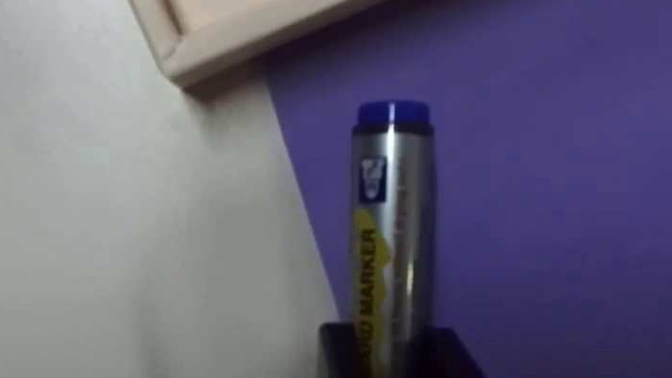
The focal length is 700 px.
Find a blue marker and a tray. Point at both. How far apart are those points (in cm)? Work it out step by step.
Blue marker: pixel (394, 216), depth ≈ 16.4 cm
Tray: pixel (242, 35), depth ≈ 15.9 cm
Gap across the image ≈ 5.4 cm
Depth gap = 16.4 − 15.9 = 0.5 cm
Straight-line distance = √(gap across the image² + depth gap²) = √(5.4² + 0.5²) = 5.4 cm
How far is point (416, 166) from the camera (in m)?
0.165
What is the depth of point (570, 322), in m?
0.196
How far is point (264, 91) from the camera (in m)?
0.186
